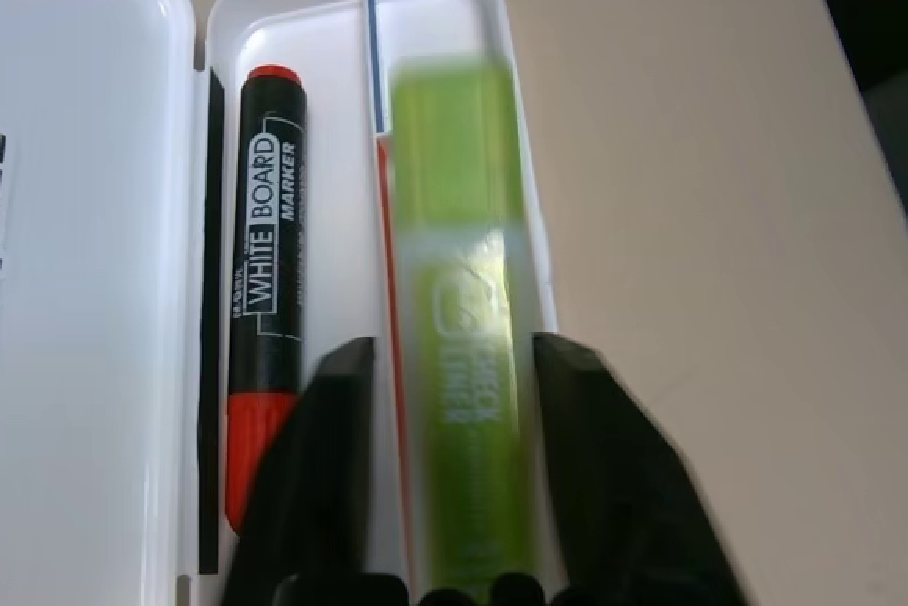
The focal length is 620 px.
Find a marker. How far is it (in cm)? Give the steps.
Location: (270, 246)
Endpoints: (230, 298), (302, 300)
Size in pixels = √((302 − 230)² + (300 − 298)²) = 72 px
True size ≈ 1.8 cm
Distance = focal length × true size / size in pixels = 620 × 1.8 / 72 = 15.5 cm
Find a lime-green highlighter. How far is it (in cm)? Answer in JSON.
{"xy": [478, 448], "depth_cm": 12.4}
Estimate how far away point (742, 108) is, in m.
0.164
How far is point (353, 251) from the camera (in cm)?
16.4
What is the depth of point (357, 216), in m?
0.167
